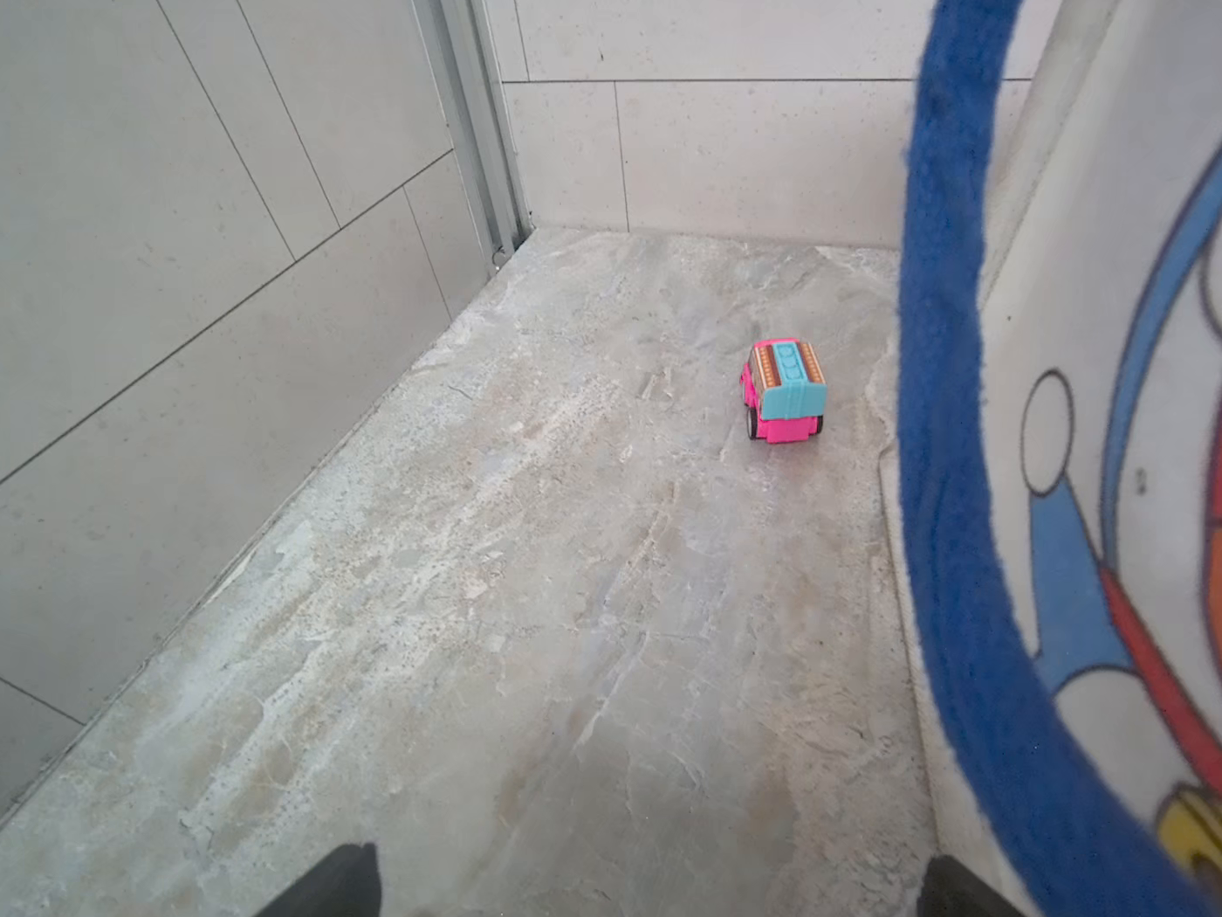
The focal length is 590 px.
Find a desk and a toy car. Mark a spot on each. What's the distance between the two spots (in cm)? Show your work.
Desk: pixel (477, 616), depth ≈ 20.9 cm
Toy car: pixel (786, 403), depth ≈ 22.9 cm
Difference across the image ≈ 13.6 cm
Depth difference = 22.9 − 20.9 = 2.0 cm
Straight-line distance = √(difference across the image² + depth difference²) = √(13.6² + 2.0²) = 13.7 cm
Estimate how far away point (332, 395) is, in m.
0.325
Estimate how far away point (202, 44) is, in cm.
24.6
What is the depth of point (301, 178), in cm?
29.5
